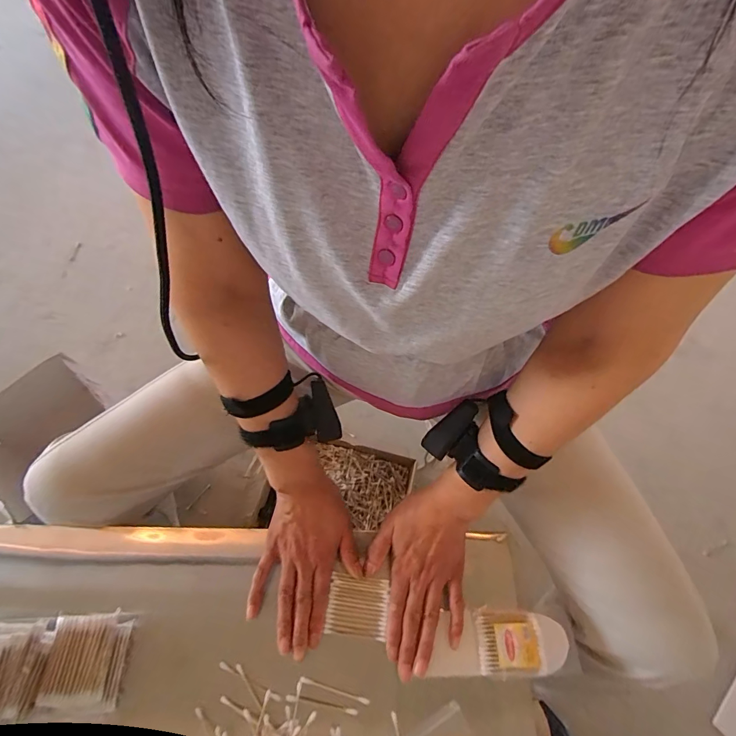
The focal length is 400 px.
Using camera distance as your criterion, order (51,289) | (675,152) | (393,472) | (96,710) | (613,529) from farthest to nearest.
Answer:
(51,289)
(393,472)
(613,529)
(96,710)
(675,152)

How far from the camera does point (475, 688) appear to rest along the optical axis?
16.22 inches

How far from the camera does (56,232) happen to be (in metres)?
1.311

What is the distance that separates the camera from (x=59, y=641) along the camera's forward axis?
392 millimetres

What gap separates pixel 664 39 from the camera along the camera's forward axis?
0.137m

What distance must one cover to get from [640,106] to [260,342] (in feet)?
1.024

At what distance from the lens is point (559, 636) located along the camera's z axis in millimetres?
438

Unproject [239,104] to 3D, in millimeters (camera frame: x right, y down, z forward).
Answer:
(-59, -120, 182)

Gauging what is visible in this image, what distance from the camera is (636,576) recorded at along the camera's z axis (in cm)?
43.6

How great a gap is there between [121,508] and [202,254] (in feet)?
1.127

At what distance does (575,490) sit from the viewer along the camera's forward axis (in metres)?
0.480

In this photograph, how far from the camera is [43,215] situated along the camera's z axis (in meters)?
1.344

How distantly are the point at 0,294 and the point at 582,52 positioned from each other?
1.527 m

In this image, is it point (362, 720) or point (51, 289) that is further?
point (51, 289)

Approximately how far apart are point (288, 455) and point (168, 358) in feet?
2.512

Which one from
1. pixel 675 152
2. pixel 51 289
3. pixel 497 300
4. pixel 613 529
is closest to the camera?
pixel 675 152

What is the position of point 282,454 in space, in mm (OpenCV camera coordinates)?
(-90, 92, 421)

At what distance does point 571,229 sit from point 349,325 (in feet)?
0.491

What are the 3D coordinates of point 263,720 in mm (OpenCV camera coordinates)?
(-101, 342, 385)

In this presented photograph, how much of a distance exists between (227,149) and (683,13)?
192 mm

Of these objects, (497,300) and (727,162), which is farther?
(497,300)

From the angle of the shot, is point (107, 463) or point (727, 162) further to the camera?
point (107, 463)

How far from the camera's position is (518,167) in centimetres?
17.2
